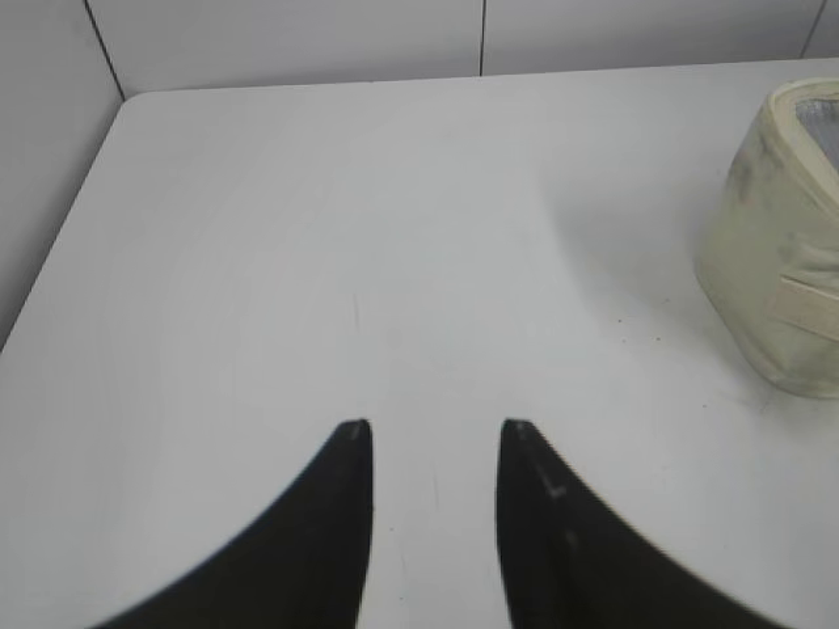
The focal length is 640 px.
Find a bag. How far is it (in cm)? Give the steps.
Position in the image: (772, 249)
Edges: (766, 97), (766, 379)
Span in pixels = 379 - 97 = 282 px
Real span ~ 17.4 cm
Depth = focal length * real span / span in pixels = 640 * 17.4 / 282 = 39.5 cm
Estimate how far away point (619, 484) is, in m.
0.370
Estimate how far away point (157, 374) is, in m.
0.430
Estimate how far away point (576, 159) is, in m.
0.583
